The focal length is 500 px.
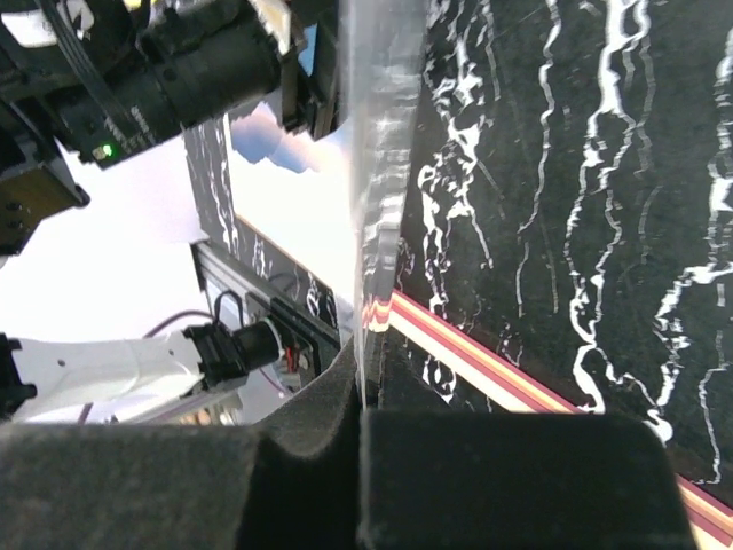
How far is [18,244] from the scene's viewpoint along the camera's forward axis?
0.890 feet

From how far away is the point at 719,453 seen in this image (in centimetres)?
24.5

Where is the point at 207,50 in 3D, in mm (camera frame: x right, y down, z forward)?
(-80, -113, 256)

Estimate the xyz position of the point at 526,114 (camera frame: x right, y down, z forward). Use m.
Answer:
(0.093, -0.093, 0.283)

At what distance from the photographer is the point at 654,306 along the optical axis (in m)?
0.252

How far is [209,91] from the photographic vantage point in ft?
0.863

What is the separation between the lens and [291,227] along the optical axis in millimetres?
571

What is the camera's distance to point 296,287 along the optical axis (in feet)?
2.023

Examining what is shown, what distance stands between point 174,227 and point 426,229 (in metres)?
0.639

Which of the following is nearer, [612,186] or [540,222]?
[612,186]

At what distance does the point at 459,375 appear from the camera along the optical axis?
0.397 m

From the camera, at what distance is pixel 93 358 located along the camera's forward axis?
1.649 ft

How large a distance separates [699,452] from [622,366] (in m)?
0.058

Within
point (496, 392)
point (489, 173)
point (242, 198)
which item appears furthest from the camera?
point (242, 198)

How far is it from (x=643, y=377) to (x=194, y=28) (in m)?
0.302

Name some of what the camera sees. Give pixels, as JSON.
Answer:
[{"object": "clear pane", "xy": [377, 138]}]

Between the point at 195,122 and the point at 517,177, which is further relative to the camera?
the point at 517,177

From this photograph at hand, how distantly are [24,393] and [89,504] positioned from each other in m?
0.495
